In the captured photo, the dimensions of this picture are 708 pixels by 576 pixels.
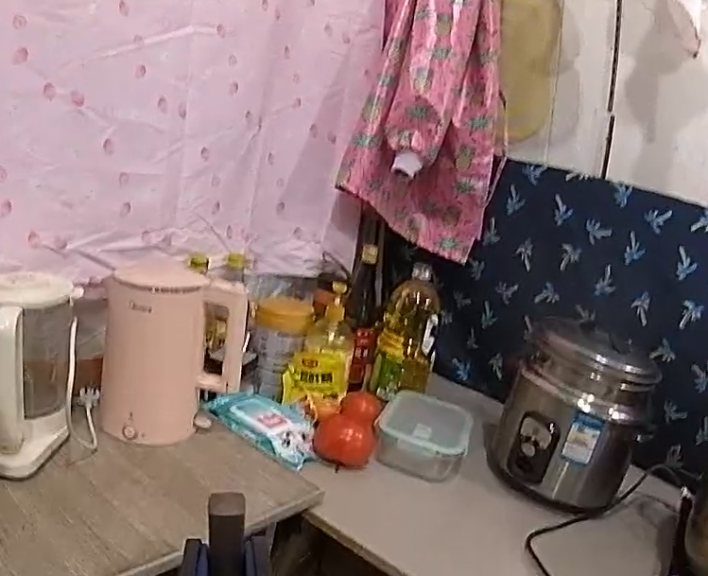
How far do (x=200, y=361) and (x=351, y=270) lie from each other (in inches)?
18.65

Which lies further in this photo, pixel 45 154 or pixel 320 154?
pixel 320 154

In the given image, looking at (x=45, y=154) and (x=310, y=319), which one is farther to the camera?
(x=310, y=319)

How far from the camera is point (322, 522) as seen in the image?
0.712 m

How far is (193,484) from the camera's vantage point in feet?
2.225

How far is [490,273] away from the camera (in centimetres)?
122.8

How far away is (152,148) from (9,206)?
242 mm

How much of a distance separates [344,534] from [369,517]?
0.056m

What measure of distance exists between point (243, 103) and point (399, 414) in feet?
1.915

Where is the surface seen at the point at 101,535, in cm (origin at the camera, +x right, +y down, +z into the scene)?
(-26.6, 26.2, 53.8)

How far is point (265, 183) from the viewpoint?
1084mm

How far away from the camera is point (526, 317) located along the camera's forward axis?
46.65 inches

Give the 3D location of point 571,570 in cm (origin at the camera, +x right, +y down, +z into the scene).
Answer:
(32.1, 36.7, 70.3)

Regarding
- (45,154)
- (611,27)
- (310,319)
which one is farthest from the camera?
(611,27)

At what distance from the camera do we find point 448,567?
66.6 centimetres

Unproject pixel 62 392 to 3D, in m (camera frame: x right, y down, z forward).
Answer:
(-0.374, 0.127, 0.676)

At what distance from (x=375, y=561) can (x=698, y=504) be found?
1.586 ft

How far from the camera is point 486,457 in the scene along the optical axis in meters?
0.989

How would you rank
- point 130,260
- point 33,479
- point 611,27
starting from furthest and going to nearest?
point 611,27
point 130,260
point 33,479

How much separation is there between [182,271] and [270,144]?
380mm

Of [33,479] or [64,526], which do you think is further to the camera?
[33,479]

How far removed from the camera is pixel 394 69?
1054mm

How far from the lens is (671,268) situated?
96.8 cm
